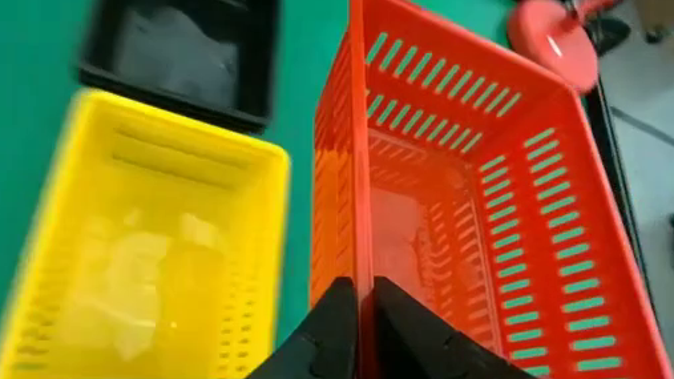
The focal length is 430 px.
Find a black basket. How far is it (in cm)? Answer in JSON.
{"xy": [177, 52], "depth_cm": 31.3}
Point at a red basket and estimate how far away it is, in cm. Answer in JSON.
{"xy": [467, 209], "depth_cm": 21.2}
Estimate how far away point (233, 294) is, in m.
0.26
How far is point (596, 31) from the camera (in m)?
0.59
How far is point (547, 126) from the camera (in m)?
0.19
